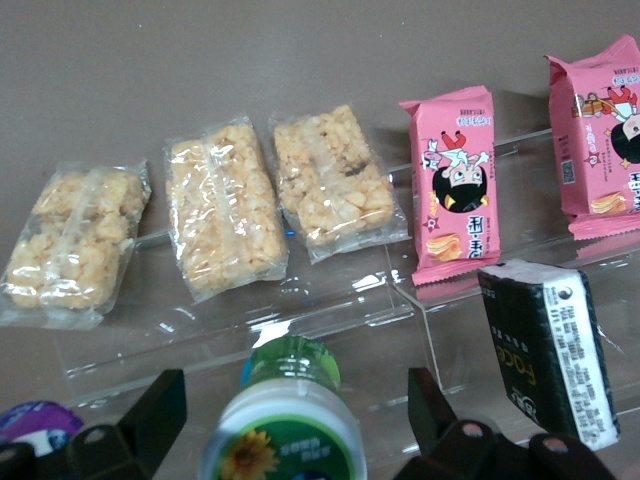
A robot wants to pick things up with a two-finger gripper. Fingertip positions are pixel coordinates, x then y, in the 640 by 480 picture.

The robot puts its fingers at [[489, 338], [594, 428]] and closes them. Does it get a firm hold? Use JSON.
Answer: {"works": false, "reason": "slips"}

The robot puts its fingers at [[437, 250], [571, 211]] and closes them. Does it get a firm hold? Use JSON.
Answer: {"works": false, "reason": "misses"}

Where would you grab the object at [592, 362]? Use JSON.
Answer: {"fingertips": [[516, 255], [560, 430]]}

